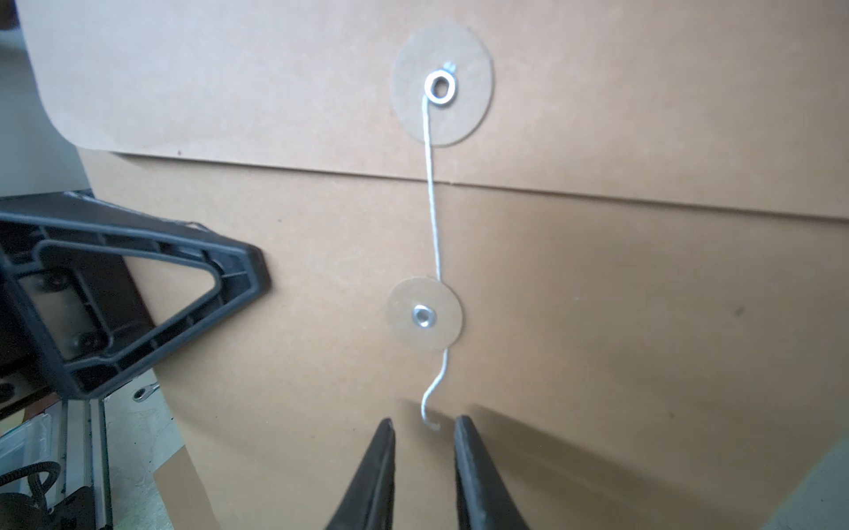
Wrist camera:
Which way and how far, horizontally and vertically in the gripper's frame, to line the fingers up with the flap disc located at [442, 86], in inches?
right: 0.1 inches / up: 3.6 inches
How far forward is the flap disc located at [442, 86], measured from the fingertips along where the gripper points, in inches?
0.5 inches
